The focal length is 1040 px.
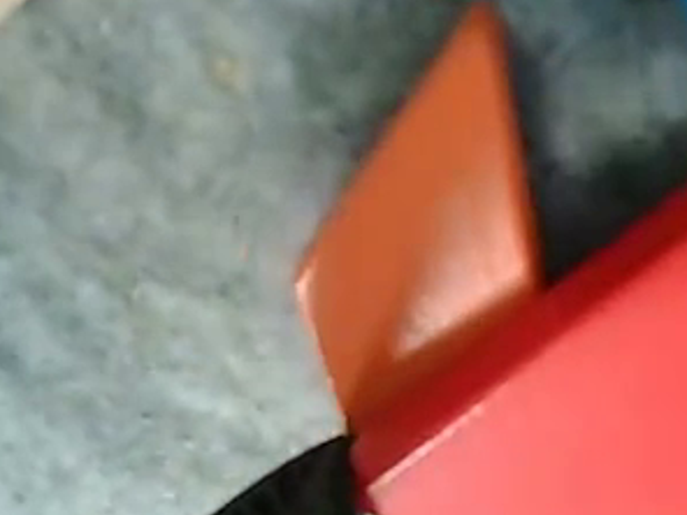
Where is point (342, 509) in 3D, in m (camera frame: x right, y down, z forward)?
(0.000, 0.026, 0.109)

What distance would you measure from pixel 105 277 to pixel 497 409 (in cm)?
5.9

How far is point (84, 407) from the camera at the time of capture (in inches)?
6.03

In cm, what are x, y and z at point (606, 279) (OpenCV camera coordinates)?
(2.4, 0.2, 9.3)

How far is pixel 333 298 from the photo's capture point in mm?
112

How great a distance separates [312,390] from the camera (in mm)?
134

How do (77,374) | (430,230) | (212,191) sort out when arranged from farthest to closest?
(77,374)
(212,191)
(430,230)

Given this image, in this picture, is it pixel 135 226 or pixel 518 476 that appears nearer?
pixel 518 476

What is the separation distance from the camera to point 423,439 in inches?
4.12

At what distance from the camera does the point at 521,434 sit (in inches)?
3.98

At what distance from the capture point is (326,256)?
0.109 m

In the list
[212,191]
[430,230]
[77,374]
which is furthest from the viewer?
[77,374]

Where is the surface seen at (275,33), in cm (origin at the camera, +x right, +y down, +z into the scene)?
(-0.7, -2.3, 10.8)

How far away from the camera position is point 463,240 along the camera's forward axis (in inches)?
3.99

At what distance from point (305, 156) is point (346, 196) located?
0.012 meters

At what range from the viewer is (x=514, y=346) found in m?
0.101

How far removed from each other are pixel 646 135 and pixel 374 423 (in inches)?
1.72

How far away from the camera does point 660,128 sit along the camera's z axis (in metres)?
0.097

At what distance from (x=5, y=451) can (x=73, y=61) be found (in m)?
0.072

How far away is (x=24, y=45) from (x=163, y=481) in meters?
0.066

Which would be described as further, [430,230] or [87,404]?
[87,404]

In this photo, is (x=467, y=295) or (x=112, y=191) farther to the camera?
(x=112, y=191)

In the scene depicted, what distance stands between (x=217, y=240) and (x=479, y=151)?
4.2 cm
